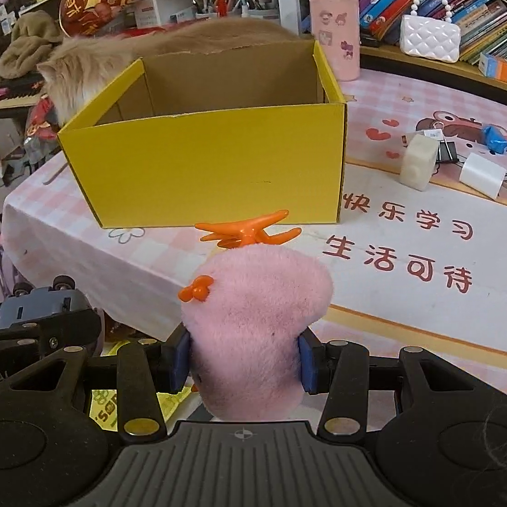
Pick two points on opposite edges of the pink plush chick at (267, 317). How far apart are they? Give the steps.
Real size ≈ 5.0 cm
Endpoints: (188, 330), (326, 308)
Size in pixels = √((326 - 188)² + (330 - 308)²) = 140 px
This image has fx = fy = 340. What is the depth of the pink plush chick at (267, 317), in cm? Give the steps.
Distance from the camera = focal length · real size / size in pixels = 340 · 5.0 / 140 = 12.1 cm
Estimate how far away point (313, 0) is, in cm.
46.0
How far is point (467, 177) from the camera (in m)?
0.31
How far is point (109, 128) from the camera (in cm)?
24.6
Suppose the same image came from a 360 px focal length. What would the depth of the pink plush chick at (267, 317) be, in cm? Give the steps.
Distance from the camera = focal length · real size / size in pixels = 360 · 5.0 / 140 = 12.9 cm
